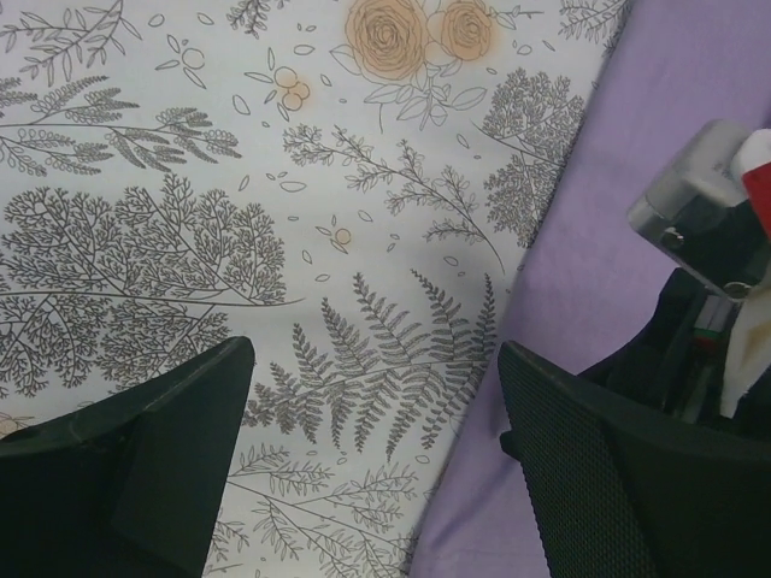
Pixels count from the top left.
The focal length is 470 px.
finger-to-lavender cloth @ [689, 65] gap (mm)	269
